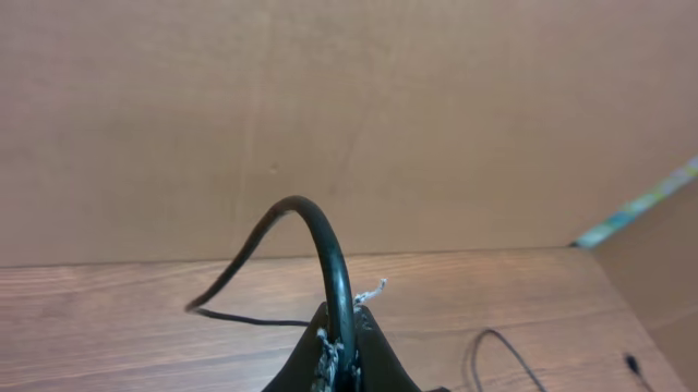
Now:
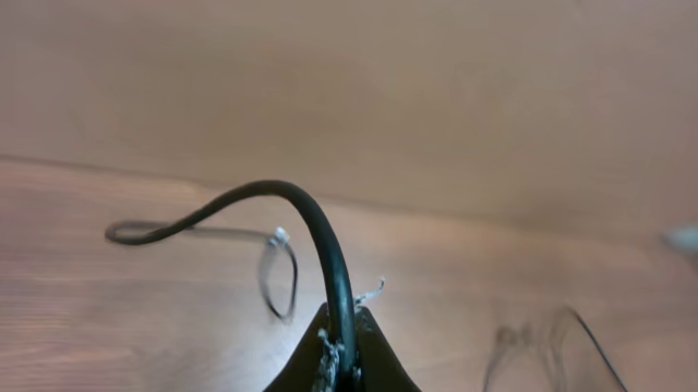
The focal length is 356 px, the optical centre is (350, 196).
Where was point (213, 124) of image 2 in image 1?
[77, 203]
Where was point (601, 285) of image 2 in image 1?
[520, 299]
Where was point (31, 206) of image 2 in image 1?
out of view
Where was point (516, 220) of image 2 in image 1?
[427, 249]
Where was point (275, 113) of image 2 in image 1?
[139, 183]
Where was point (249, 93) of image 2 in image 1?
[104, 167]
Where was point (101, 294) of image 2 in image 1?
out of view
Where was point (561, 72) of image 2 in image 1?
[400, 108]
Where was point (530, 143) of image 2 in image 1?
[404, 174]
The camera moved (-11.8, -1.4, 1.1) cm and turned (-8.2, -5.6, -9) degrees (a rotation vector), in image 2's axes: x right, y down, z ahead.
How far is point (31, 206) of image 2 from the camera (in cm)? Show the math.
Match in image 1: out of view, so can't triangulate
Depth ≈ 49.4 cm
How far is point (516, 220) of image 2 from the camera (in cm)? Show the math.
Match in image 1: (427, 249)
Lens distortion: small
Corrected for the turn = (427, 249) rotated by (8.2, 5.6, 9) degrees = (457, 213)
Shift in x = 457 − 516 = -59 px
Pixels from centre = 457 − 350 = 107 px
Depth = (focal length × move right − pixels from centre × move ahead) ÷ shift = (356 × (-11.8) − 107 × 1.1) ÷ (-59) = (-4200.8 − 117.7) ÷ (-59) = -4318.5 ÷ (-59) = 73.2 cm
